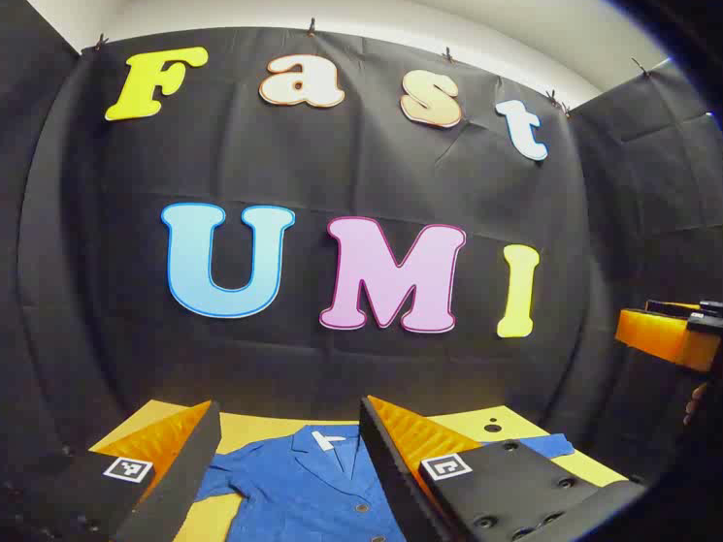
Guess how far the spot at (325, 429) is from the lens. About 28.5 inches from the camera.
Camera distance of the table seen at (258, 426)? Approximately 27.0 inches.
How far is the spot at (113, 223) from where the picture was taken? The depth is 24.1 inches.
